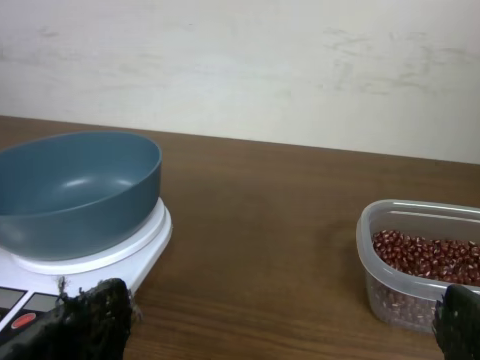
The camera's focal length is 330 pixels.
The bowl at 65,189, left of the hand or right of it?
left

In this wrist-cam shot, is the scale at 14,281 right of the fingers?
no

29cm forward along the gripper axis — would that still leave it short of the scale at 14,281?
no

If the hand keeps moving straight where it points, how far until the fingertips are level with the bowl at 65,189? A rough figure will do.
approx. 25cm

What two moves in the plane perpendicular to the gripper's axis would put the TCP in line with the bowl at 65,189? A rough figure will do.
25cm left, 9cm down

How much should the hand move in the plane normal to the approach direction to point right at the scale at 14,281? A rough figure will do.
24cm left, 13cm down

